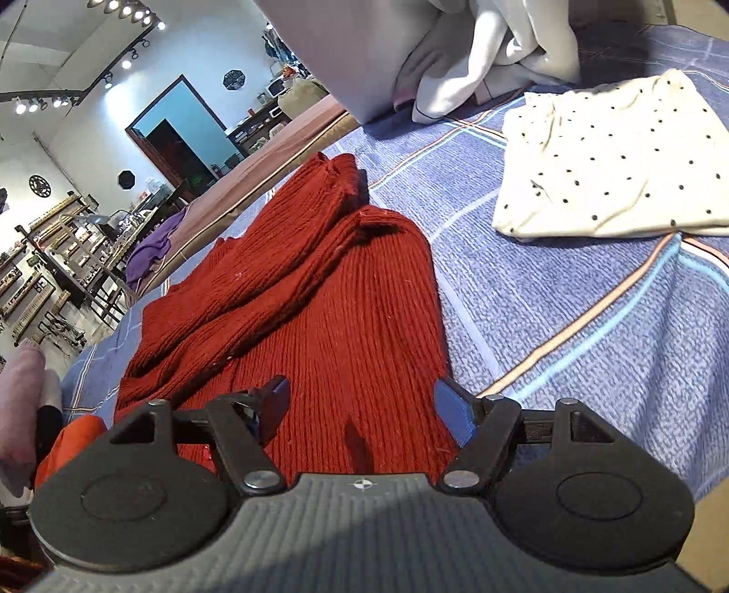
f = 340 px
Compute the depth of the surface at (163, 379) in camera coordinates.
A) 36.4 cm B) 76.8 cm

A

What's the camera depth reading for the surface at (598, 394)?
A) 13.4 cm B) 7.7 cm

A

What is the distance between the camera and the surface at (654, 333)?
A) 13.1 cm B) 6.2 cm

A

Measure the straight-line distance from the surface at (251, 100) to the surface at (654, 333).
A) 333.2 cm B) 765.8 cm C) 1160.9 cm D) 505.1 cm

D

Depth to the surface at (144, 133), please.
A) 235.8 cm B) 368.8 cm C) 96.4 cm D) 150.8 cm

B

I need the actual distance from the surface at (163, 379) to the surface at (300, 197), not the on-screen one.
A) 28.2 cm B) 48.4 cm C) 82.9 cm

A

